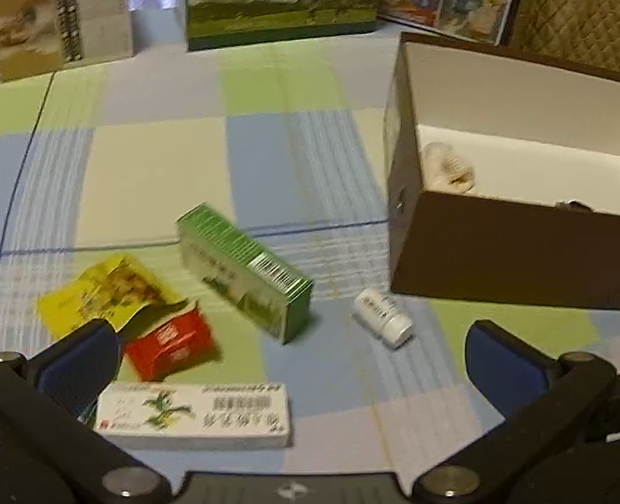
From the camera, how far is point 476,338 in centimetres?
13.3

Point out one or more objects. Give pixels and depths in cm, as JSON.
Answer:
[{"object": "flat white box", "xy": [194, 415], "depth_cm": 33.8}, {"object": "yellow packet", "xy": [107, 295], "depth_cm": 39.9}, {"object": "small white bottle", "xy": [382, 317], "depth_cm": 41.0}, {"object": "red packet", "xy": [169, 346], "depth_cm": 37.0}, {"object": "green carton", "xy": [246, 269], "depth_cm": 38.7}]

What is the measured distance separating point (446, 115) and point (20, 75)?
521mm

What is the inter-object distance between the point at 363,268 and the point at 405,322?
0.260 feet

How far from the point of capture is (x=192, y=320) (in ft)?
1.261

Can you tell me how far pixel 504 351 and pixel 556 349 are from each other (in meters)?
0.356

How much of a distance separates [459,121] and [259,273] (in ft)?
1.115

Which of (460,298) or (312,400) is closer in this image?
(312,400)

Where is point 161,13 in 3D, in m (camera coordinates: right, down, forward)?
(-0.218, -0.347, 0.725)

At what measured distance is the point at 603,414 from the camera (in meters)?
0.086

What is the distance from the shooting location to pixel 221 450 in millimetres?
351

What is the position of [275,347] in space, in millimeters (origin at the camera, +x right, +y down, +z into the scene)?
(-26, 73, 409)

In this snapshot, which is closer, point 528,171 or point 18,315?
point 18,315

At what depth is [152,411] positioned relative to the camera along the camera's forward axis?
1.101 ft

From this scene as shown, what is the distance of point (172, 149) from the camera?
542mm

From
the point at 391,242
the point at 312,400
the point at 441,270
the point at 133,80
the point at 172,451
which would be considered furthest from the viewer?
the point at 133,80

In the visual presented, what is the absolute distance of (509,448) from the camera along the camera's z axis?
71mm

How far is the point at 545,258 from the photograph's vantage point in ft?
1.332
